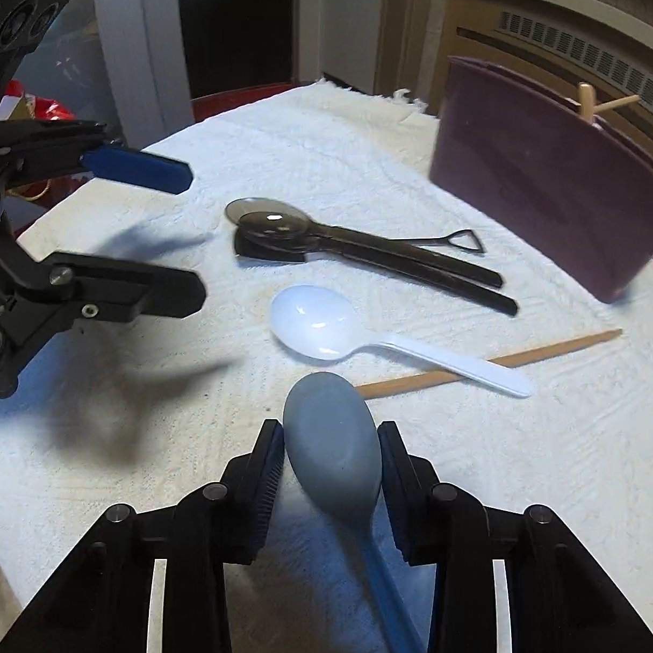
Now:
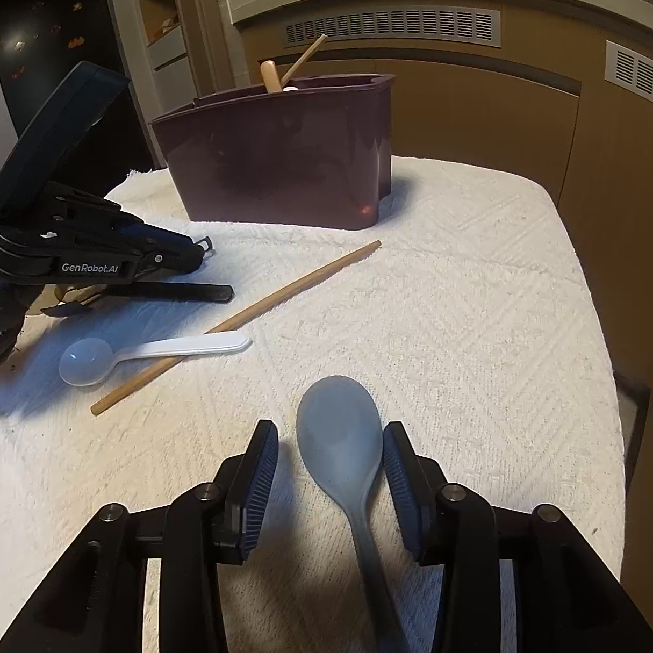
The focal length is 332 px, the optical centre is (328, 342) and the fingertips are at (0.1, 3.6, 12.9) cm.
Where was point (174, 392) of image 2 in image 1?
[451, 418]
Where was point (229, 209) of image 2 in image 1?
[485, 198]
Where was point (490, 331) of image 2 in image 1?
out of view
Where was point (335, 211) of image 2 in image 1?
[592, 274]
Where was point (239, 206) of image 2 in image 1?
[501, 203]
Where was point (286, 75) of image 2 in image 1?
[597, 109]
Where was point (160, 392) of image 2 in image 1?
[432, 410]
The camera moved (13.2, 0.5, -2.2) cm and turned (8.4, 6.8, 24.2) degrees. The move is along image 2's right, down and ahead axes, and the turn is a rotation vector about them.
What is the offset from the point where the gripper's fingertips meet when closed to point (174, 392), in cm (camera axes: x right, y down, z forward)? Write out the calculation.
Same point in image 1: (451, 418)
Lens distortion: too large to triangulate
Estimated depth ≈ 15.9 cm
Right of the camera ≈ -8.0 cm
Down from the camera ≈ 2.6 cm
From the fingertips = (right, down, depth) - fingertips = (-8.0, 2.6, 15.9) - (0.1, 3.6, 12.9) = (-8.1, -1.0, 3.0) cm
Is that point where the fingertips would close? no
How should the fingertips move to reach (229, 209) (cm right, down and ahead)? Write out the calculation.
Same point in image 1: (485, 198)
Lens distortion: too large to triangulate
Estimated depth ≈ 24.9 cm
Right of the camera ≈ -8.1 cm
Down from the camera ≈ -10.9 cm
From the fingertips = (right, down, depth) - fingertips = (-8.1, -10.9, 24.9) - (0.1, 3.6, 12.9) = (-8.2, -14.5, 12.0) cm
Is that point where the fingertips would close? no
